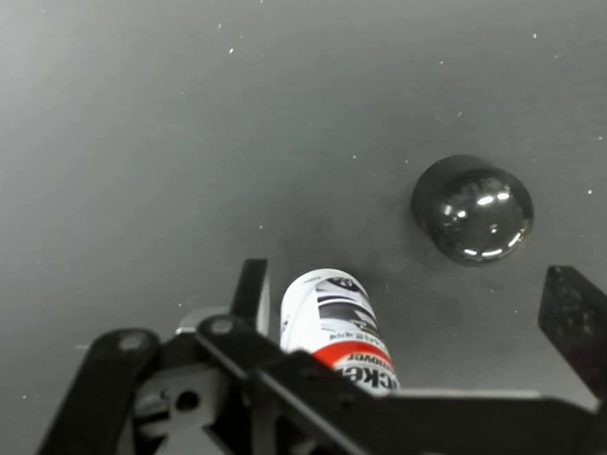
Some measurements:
[request] Is the surface at 231,149 less than 20 centimetres from the camera? Answer in JSON.
[reply] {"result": false}
[request] What's the depth of the surface at 397,246 in this frame (cm)? Answer in JSON.
[reply] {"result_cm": 29.8}
[request] Which is further into the scene, the surface at 132,422 or the surface at 123,110? Answer in JSON.
[reply] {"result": "surface at 123,110"}
[request] Is the surface at 128,37 farther from the camera than the surface at 296,356, or is it the other way around? Answer in JSON.
[reply] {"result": "surface at 128,37"}
[request] Checking: how far is the surface at 465,146 from my camera right now (cm)? Answer in JSON.
[reply] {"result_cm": 28.2}
[request] How far is it from the surface at 123,110 over to the surface at 132,422 (cm)? Answer in JSON.
[reply] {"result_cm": 21.4}
